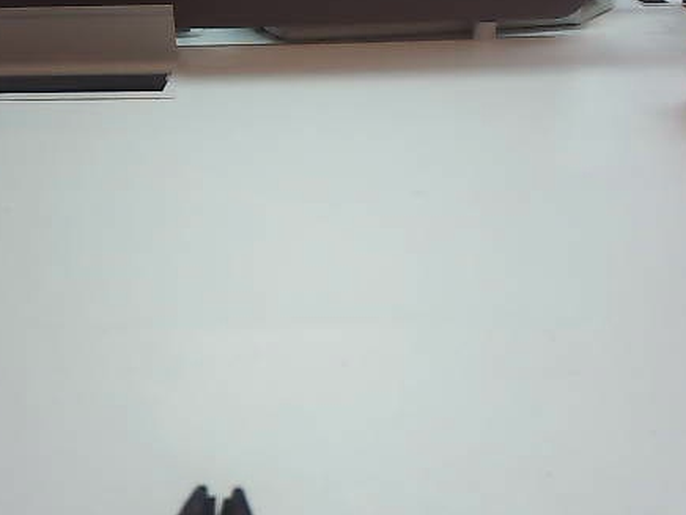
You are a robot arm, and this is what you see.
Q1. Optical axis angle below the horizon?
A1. about 33°

